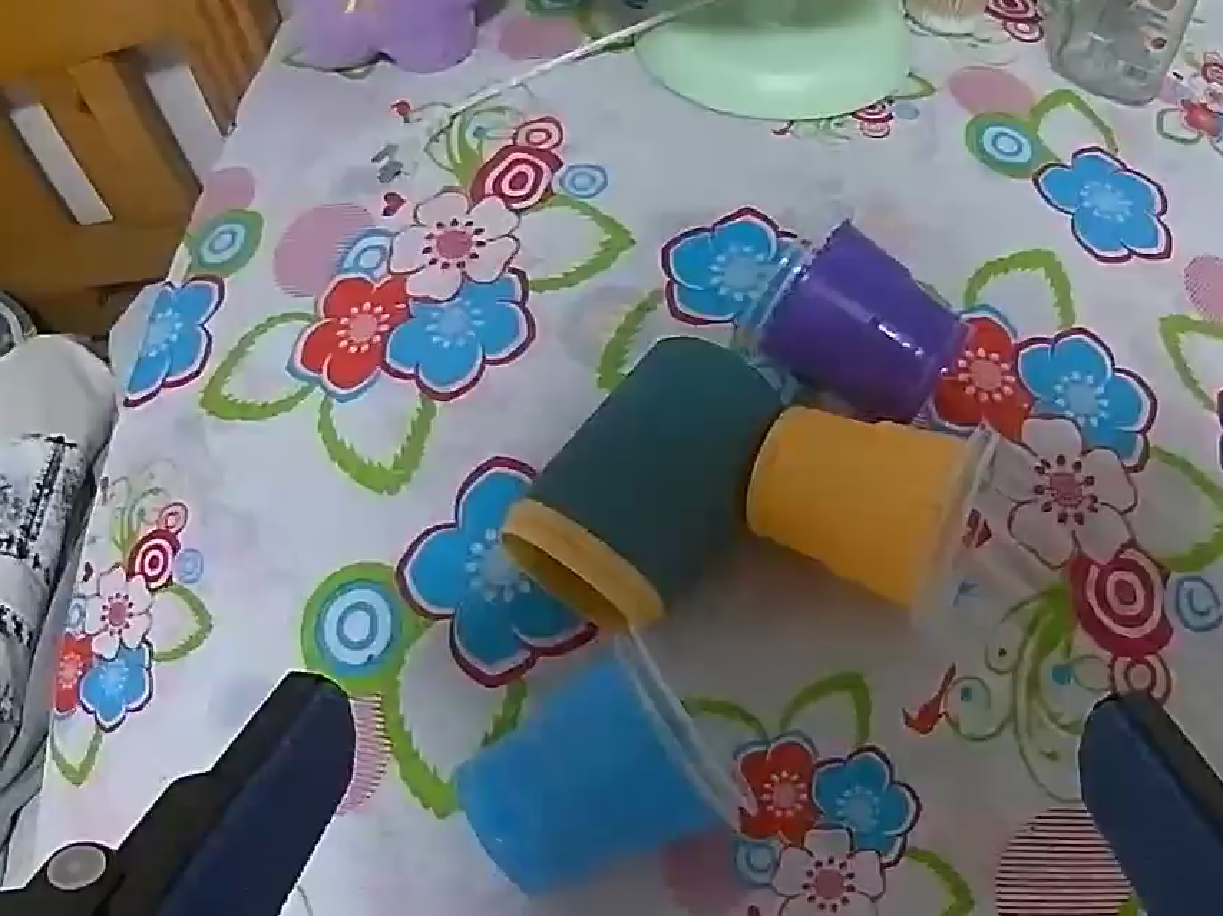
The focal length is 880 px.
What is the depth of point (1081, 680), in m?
0.326
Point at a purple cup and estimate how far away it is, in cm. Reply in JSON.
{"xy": [842, 313], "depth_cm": 34.7}
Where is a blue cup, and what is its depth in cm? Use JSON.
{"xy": [602, 771], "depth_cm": 25.2}
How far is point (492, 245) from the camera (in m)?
0.438
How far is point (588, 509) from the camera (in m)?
0.302
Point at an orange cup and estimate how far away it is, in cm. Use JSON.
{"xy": [873, 501], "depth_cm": 30.0}
